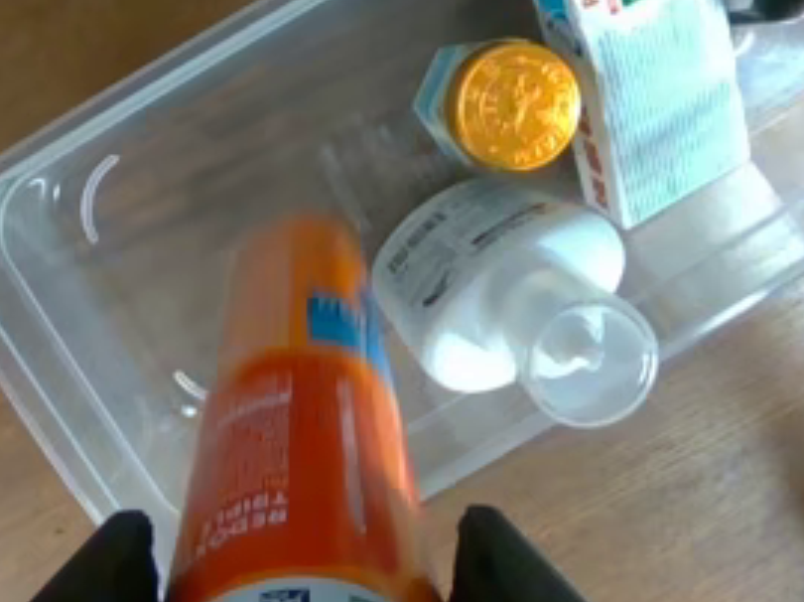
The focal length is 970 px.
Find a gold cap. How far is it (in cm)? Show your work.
Location: (513, 105)
Opposite edges: (448, 105), (579, 105)
Size in pixels = 579 - 448 = 131 px
Physical size ~ 3.9 cm
Distance from the camera = focal length * physical size / size in pixels = 970 * 3.9 / 131 = 28.9 cm
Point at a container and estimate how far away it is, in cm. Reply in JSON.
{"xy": [84, 230], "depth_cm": 33.8}
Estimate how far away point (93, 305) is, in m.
0.341
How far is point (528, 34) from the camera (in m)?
0.340
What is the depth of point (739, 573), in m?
0.380
